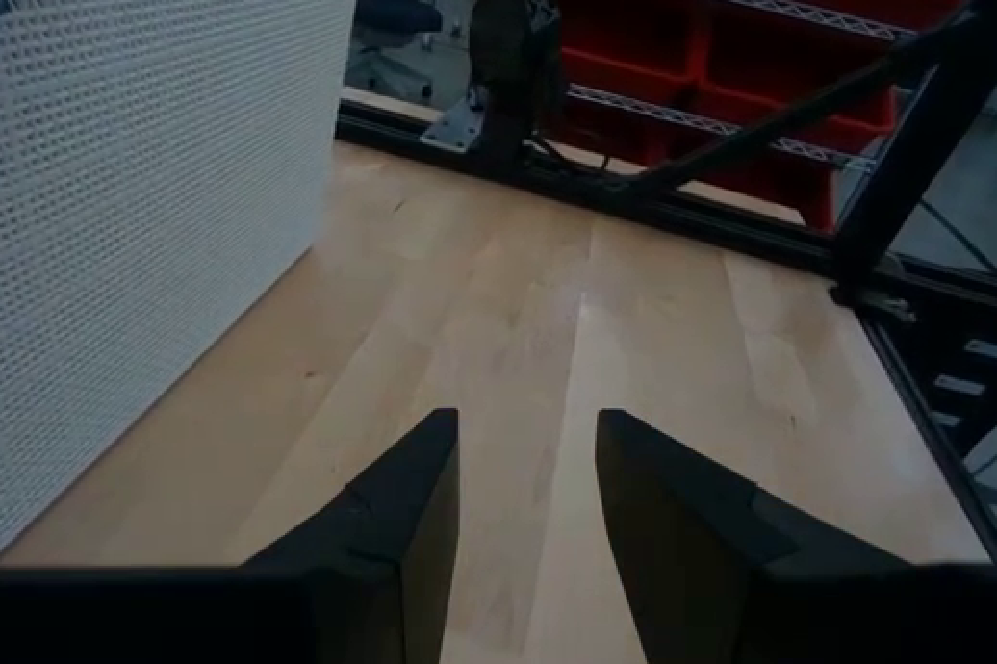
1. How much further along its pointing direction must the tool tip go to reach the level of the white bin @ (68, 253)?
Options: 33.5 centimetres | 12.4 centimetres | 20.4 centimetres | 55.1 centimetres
12.4 centimetres
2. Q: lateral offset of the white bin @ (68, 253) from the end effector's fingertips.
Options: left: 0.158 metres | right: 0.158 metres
left: 0.158 metres
